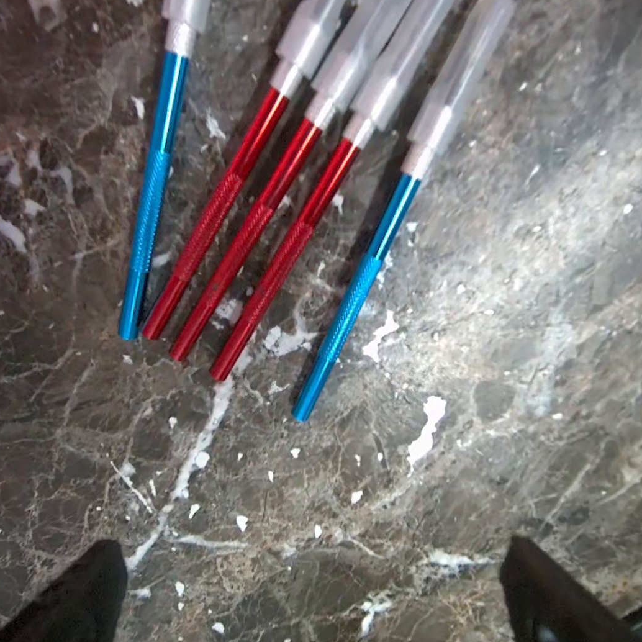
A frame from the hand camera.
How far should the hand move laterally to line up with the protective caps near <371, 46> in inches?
Right 0.7 inches.
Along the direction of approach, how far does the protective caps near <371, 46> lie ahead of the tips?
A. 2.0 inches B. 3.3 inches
B
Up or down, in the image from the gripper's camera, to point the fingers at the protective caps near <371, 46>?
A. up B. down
A
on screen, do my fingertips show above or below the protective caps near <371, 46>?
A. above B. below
B
